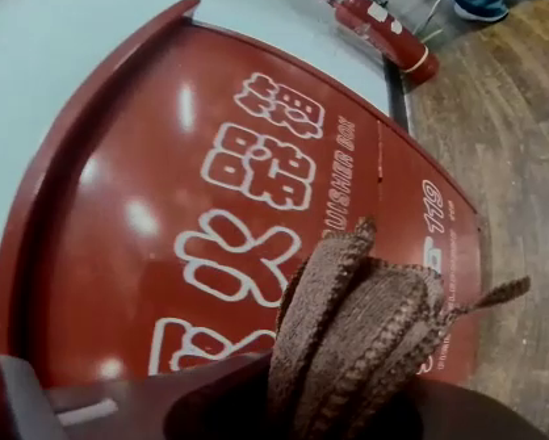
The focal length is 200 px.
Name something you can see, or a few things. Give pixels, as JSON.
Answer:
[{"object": "brown cloth", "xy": [355, 336]}, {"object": "red fire extinguisher box", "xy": [146, 189]}]

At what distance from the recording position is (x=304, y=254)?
4.57 inches

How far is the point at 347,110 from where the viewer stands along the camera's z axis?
0.170m

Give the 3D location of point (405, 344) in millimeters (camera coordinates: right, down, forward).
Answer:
(39, 36, 44)

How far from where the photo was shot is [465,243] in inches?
8.27

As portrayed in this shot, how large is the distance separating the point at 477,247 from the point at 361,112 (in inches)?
11.72

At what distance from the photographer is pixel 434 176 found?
20.9cm

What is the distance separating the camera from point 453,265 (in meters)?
0.182

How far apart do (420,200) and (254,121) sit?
0.180 meters

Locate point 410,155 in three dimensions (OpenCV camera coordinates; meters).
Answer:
(0.150, -0.079, 0.195)

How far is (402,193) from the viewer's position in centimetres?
16.9

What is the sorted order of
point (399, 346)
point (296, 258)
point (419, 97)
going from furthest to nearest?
point (419, 97)
point (296, 258)
point (399, 346)

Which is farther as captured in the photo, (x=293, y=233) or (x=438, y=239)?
(x=438, y=239)

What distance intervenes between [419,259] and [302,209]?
0.131 meters

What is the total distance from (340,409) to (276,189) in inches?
4.43

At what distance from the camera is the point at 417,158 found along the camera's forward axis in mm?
201

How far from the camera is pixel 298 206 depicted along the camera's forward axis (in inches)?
4.88

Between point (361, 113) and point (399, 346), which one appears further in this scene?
point (361, 113)
